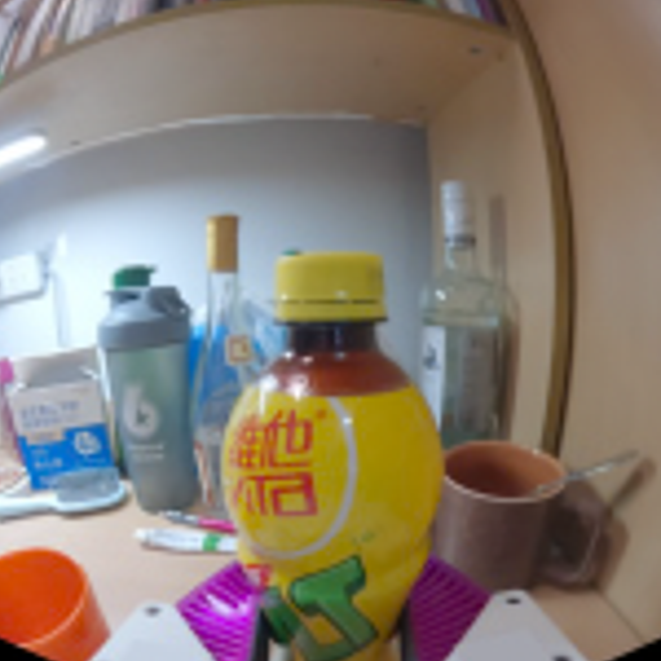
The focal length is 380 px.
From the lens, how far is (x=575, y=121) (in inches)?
9.03

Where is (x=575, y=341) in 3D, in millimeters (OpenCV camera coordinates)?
(198, 1, 268)

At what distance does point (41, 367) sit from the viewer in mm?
356

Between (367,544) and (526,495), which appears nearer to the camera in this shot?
(367,544)

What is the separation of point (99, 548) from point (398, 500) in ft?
1.06

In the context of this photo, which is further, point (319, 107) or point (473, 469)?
point (319, 107)

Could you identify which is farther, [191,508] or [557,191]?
[191,508]

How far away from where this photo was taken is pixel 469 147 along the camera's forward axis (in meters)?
0.39

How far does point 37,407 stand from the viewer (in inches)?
13.43

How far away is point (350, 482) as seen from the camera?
7.8 cm

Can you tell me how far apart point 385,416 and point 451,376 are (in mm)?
252

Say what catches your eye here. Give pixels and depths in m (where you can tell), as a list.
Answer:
- brown mug (508, 508): 0.189 m
- grey-green tumbler (147, 389): 0.315 m
- orange cup (37, 601): 0.117 m
- glass jar (469, 337)
- tall clear bottle (226, 323)
- yellow drink bottle (337, 500): 0.077 m

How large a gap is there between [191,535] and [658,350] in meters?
0.40

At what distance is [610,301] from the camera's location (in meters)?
0.23

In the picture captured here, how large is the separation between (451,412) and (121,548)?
1.059 feet

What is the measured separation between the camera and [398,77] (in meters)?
0.40

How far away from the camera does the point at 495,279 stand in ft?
1.18

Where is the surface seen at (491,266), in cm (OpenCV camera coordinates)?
(16.3, -7.1, 36.9)
